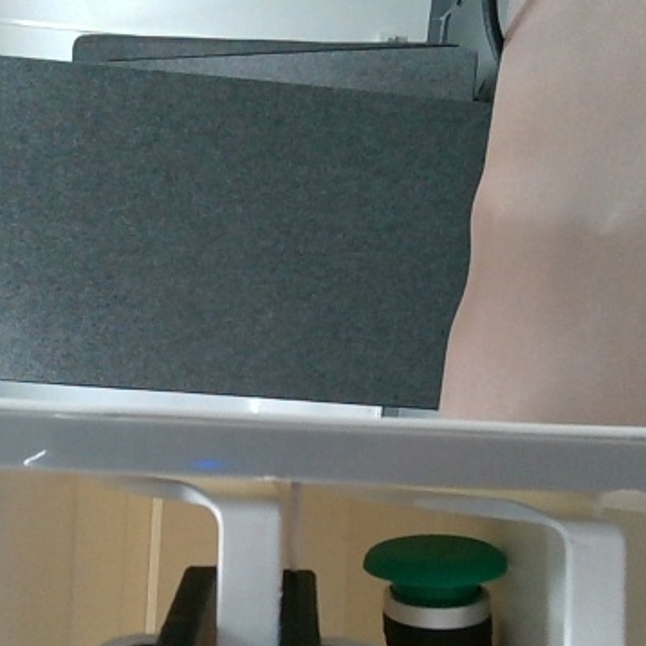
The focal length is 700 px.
wondering how long the green-capped button is
Report lengths in inches. about 1.4 inches
How much is the width of the green-capped button in inches? about 0.8 inches
